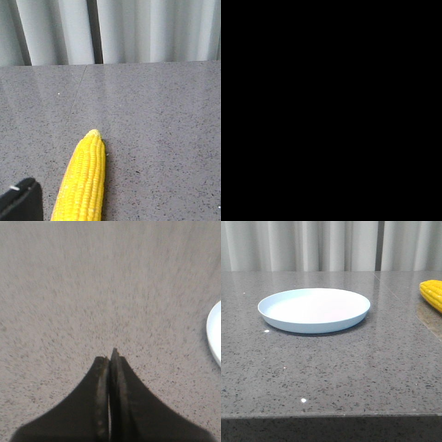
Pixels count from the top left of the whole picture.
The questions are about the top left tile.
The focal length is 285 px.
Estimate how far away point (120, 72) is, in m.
0.642
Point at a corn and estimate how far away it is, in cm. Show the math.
Position in the image: (81, 189)
Endpoints: (60, 185), (103, 194)
Size in pixels = sqrt((103 - 60)^2 + (194 - 185)^2) = 44 px
Physical size: about 5.0 cm
Distance = focal length * physical size / size in pixels = 285 * 5.0 / 44 = 32.4 cm
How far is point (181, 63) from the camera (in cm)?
66.8
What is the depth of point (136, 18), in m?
0.643
